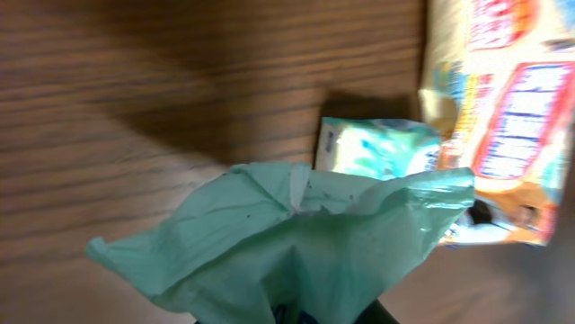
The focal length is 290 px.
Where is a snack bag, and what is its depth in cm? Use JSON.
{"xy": [378, 148], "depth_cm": 16.5}
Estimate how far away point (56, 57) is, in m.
0.130
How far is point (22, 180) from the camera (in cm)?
14.1
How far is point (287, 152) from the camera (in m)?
0.183
